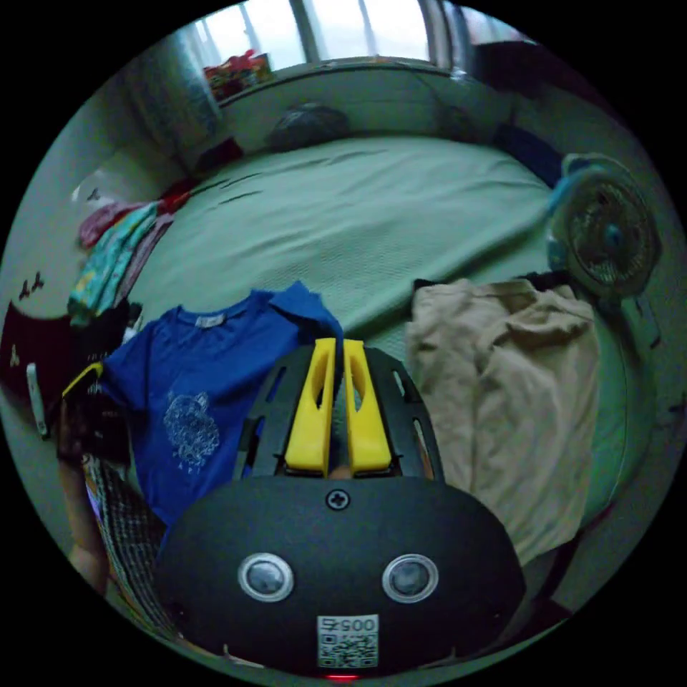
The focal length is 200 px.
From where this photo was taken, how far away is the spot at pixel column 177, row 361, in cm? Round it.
33 centimetres
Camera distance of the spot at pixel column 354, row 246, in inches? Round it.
14 inches
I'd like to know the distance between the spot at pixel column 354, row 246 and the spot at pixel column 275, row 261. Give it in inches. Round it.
7 inches
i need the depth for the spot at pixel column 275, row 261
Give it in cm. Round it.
38 centimetres
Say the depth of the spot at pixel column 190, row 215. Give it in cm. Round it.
63 centimetres
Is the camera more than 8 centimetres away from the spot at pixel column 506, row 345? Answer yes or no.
Yes
